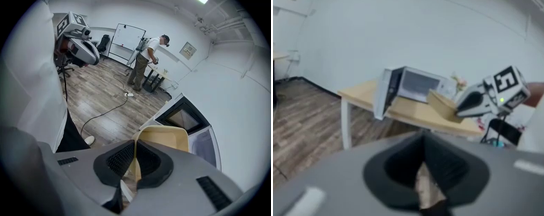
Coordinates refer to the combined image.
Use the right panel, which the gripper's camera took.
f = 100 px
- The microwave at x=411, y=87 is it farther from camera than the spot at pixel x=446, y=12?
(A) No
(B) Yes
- A
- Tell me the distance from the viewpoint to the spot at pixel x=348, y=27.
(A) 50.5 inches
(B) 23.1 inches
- A
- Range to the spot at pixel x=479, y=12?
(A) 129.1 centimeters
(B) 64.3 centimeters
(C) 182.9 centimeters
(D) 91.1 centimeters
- D
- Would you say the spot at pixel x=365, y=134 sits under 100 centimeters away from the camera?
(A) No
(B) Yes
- A
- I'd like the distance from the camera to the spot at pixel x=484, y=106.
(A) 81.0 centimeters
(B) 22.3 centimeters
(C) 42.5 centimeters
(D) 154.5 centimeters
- B
